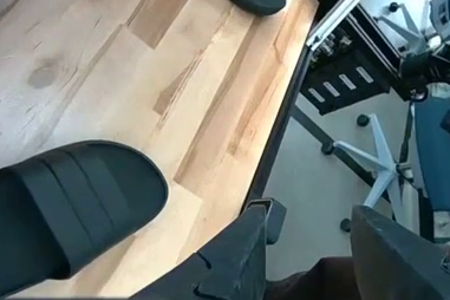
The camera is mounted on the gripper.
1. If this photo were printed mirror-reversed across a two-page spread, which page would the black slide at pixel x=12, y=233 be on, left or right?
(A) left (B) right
(B)
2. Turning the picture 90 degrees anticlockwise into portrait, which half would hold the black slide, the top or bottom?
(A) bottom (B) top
(A)
